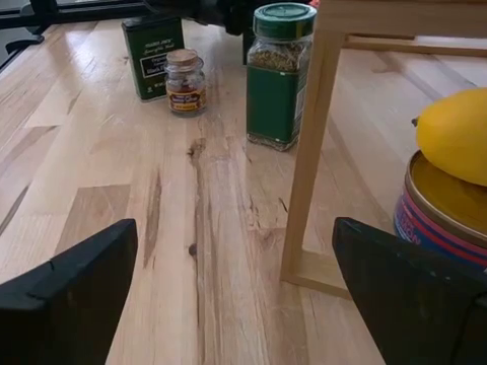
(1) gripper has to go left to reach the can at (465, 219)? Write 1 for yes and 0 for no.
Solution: 0
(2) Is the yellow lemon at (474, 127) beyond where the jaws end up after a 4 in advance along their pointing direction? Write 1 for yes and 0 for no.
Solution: 0
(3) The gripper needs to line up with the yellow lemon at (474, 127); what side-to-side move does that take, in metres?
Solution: 0.12 m to the right, roughly.
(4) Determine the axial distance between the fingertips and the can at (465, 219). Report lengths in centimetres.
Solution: Approximately 5 cm.
